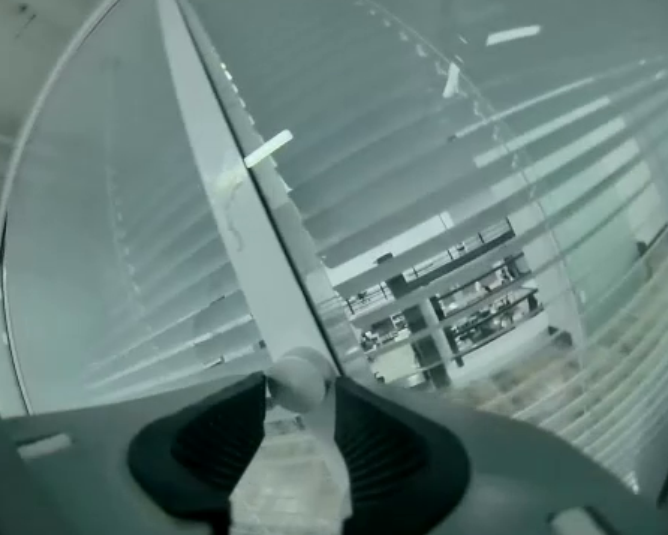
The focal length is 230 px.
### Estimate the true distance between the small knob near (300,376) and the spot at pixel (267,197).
104 millimetres

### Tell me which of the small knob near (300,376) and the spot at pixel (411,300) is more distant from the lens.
the spot at pixel (411,300)

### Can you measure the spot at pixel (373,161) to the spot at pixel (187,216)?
150 millimetres

